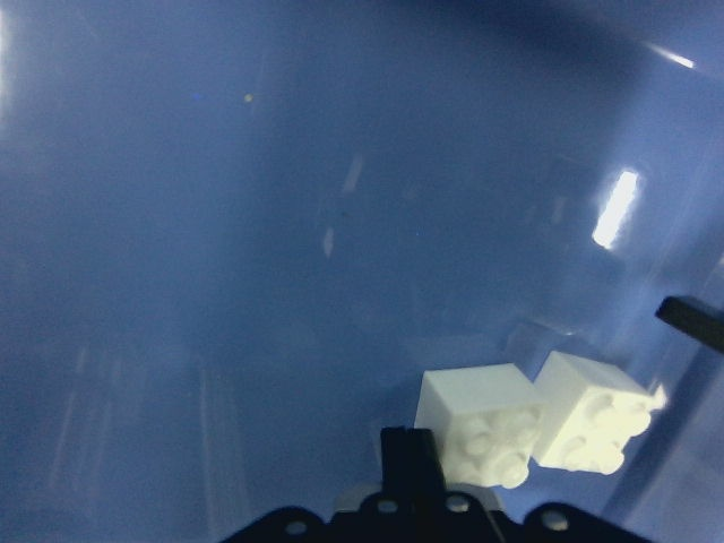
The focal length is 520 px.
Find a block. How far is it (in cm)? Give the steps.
Location: (481, 412)
Edge pixels: (417, 416), (538, 430)
Size in pixels = √((538 − 417)² + (430 − 416)²) = 122 px
Physical size ≈ 3.5 cm
Distance from the camera = focal length × physical size / size in pixels = 520 × 3.5 / 122 = 14.9 cm
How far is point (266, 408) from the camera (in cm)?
14.6
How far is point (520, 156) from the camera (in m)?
0.139
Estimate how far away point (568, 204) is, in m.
0.151
